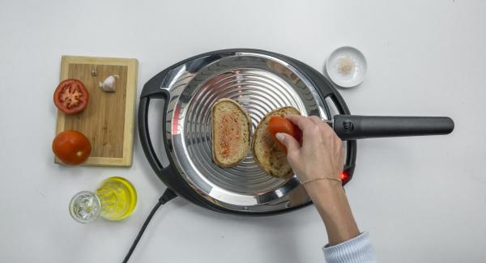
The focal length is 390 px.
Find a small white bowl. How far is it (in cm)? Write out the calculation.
Location: (346, 66)
Endpoints: (332, 53), (361, 82)
Span in pixels = sqrt((361 - 332)^2 + (82 - 53)^2) = 41 px
Physical span ≈ 8.4 cm
Distance from the camera = focal length * physical span / span in pixels = 390 * 8.4 / 41 = 79.9 cm
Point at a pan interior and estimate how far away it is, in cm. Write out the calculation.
Location: (257, 102)
Endpoints: (209, 199), (261, 57)
Span in pixels = sqrt((261 - 209)^2 + (199 - 57)^2) = 151 px
Physical span ≈ 29.1 cm
Distance from the camera = focal length * physical span / span in pixels = 390 * 29.1 / 151 = 75.2 cm
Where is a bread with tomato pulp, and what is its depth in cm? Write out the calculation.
Location: (270, 147)
Endpoints: (271, 176), (272, 111)
Span in pixels = sqrt((272 - 271)^2 + (176 - 111)^2) = 65 px
Physical span ≈ 11.7 cm
Distance from the camera = focal length * physical span / span in pixels = 390 * 11.7 / 65 = 70.2 cm
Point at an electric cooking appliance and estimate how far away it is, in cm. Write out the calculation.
Location: (257, 98)
Endpoints: (138, 129), (449, 120)
Span in pixels = sqrt((449 - 138)^2 + (129 - 120)^2) = 311 px
Physical span ≈ 59.4 cm
Distance from the camera = focal length * physical span / span in pixels = 390 * 59.4 / 311 = 74.5 cm
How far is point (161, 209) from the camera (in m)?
0.78
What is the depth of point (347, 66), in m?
0.80
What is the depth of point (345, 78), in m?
0.80
